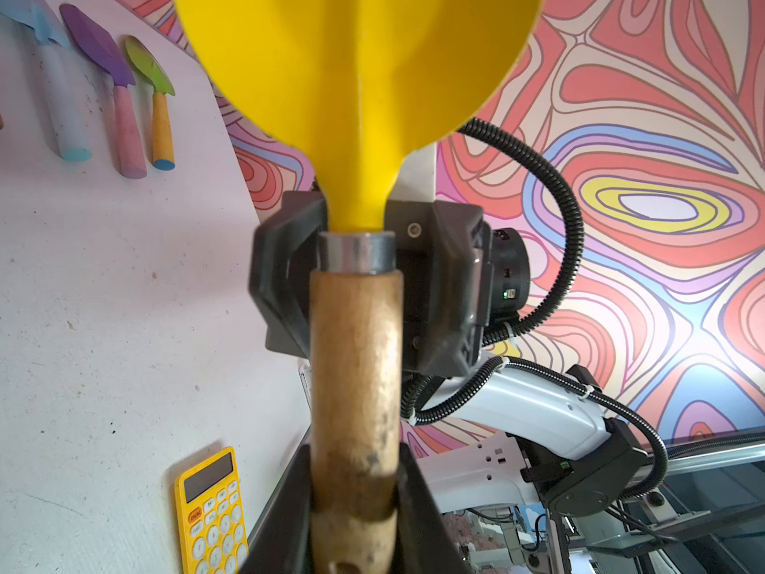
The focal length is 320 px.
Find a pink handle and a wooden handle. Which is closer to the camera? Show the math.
Pink handle: at (128, 132), depth ≈ 37.4 cm
Wooden handle: at (357, 543), depth ≈ 6.6 cm
Compare the depths: 6.6 < 37.4
Closer: wooden handle
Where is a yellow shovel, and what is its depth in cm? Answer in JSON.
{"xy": [357, 78], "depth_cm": 6.5}
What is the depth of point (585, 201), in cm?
58.6
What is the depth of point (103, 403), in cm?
28.0
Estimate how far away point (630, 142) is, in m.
0.558
